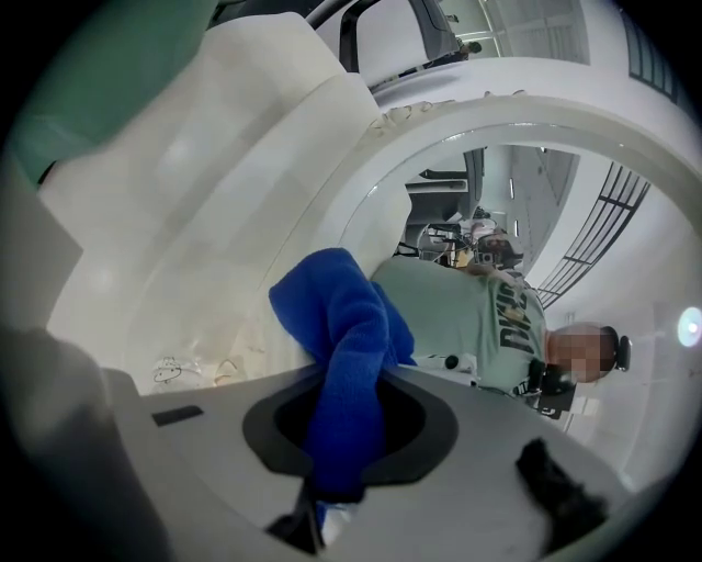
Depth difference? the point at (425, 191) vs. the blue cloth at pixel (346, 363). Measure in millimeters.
673 mm
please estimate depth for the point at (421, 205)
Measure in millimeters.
863 mm
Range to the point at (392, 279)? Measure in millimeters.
558 mm
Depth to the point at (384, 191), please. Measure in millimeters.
213 mm
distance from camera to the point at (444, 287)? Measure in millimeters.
484 mm
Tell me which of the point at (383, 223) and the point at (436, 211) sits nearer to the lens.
the point at (383, 223)
